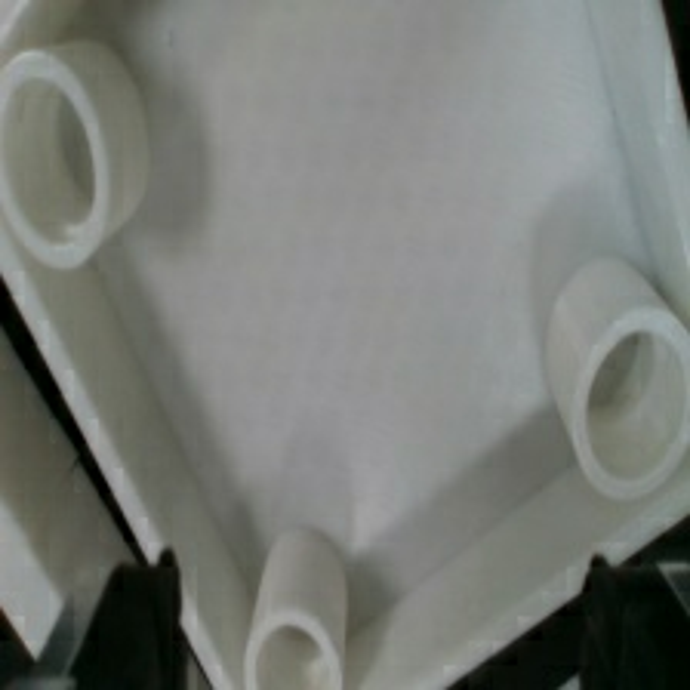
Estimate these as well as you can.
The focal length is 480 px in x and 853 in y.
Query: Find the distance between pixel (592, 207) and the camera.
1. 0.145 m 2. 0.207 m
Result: 1
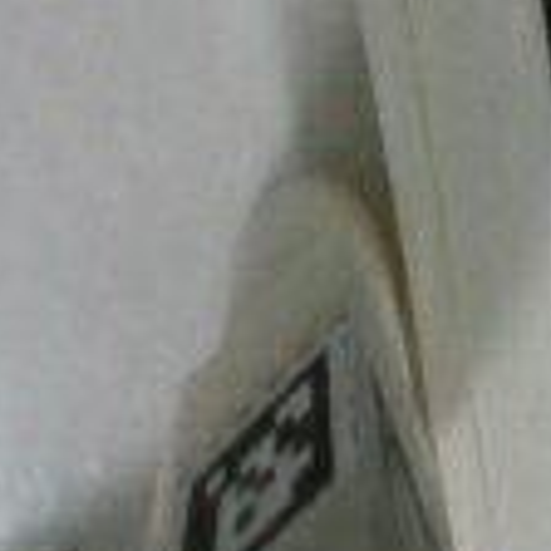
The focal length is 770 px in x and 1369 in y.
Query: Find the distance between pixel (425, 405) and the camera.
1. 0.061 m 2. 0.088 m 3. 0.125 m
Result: 3
